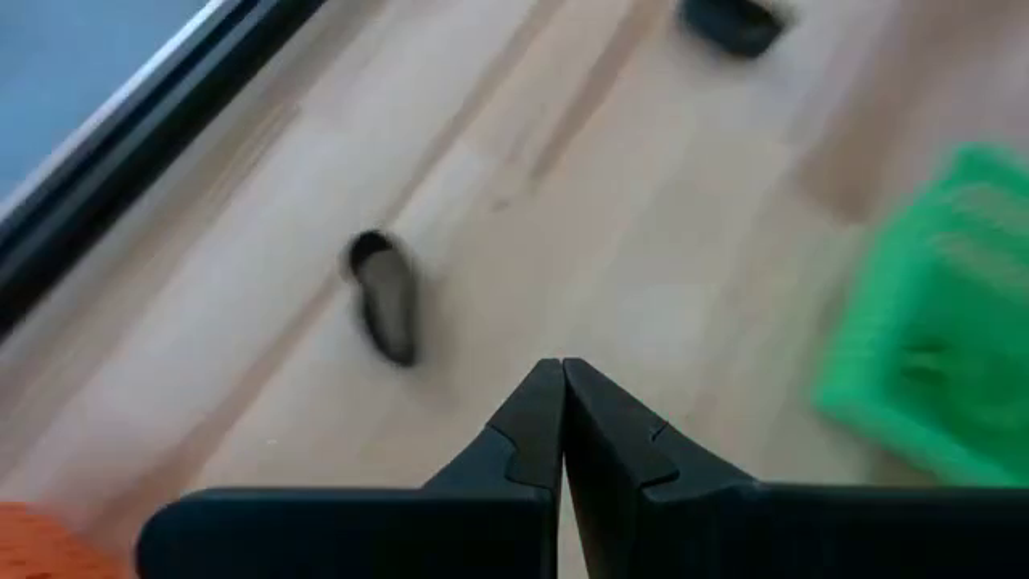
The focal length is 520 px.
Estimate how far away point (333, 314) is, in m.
0.216
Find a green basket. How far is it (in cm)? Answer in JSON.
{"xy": [923, 383], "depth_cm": 22.0}
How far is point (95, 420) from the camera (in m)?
0.199
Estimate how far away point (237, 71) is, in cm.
23.4
